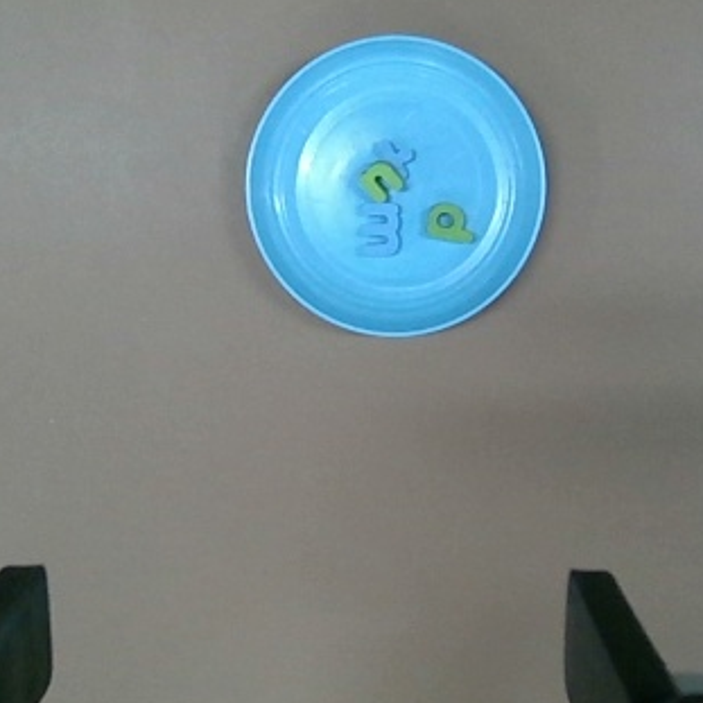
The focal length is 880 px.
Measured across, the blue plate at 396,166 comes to 20 centimetres.
